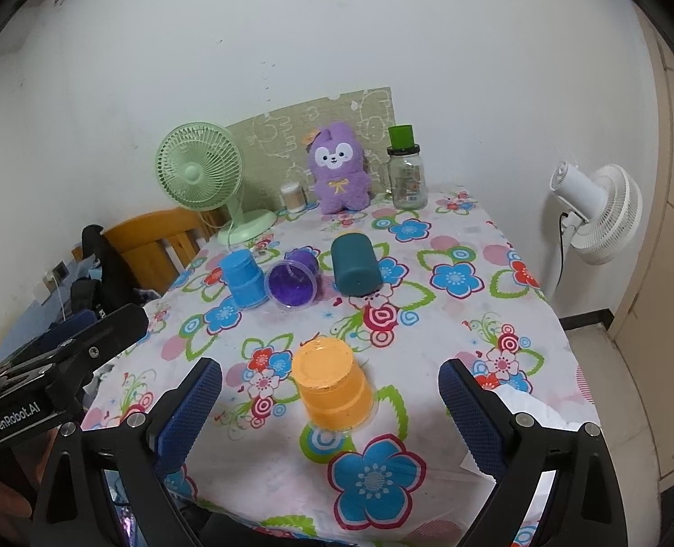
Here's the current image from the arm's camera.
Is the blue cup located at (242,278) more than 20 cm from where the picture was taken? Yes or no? yes
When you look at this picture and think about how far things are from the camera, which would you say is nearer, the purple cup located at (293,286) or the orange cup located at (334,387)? the orange cup
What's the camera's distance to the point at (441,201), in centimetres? around 61 cm
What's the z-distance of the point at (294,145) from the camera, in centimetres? around 68 cm
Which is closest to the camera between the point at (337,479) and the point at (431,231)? the point at (337,479)
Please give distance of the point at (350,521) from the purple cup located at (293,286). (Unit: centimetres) around 35 cm
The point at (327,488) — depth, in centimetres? around 19 cm
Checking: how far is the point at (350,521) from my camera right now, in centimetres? around 16 cm
